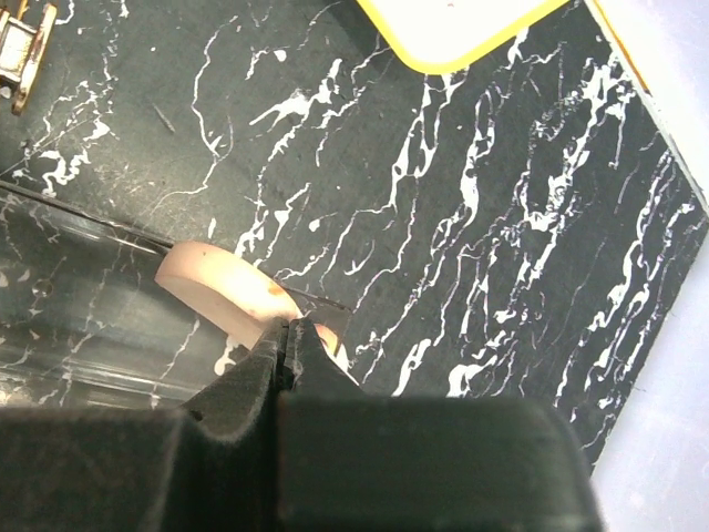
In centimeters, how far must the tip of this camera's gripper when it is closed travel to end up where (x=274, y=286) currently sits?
1.7

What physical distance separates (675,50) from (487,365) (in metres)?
0.292

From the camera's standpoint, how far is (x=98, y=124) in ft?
0.663

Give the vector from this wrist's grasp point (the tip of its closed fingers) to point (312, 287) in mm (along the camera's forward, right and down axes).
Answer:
(130, -4, -7)

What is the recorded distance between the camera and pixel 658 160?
1.517 ft

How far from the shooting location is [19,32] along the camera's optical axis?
146 mm

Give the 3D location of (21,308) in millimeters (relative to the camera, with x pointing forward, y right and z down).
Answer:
(196, -145, 19)

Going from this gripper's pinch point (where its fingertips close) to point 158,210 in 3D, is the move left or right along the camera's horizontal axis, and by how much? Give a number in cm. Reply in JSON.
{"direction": "left", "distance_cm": 7.3}

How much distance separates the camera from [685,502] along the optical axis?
0.482 m

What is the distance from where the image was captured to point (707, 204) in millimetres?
532

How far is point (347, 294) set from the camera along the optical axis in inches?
11.49

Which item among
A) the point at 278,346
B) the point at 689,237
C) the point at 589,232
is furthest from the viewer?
the point at 689,237

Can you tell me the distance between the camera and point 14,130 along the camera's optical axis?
0.607ft

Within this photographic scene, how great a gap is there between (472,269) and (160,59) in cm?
24.0

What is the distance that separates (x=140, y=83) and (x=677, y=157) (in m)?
0.484

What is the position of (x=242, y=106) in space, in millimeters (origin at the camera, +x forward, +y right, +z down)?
(237, -57, -80)

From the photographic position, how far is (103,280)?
21.3cm

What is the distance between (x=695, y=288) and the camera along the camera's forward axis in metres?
0.567

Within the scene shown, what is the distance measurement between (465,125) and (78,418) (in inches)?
12.70

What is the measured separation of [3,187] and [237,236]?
0.105 meters

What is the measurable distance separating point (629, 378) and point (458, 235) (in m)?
0.294

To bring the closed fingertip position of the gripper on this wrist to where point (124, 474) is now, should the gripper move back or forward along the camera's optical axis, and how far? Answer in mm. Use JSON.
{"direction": "back", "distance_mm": 118}

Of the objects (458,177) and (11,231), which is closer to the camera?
(11,231)

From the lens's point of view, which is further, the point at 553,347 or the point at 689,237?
the point at 689,237

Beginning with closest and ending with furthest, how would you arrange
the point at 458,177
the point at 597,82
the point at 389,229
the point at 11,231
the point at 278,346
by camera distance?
the point at 278,346
the point at 11,231
the point at 389,229
the point at 458,177
the point at 597,82

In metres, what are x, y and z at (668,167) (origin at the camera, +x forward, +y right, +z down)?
(0.474, 0.293, -0.092)

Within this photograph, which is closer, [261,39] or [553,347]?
[261,39]
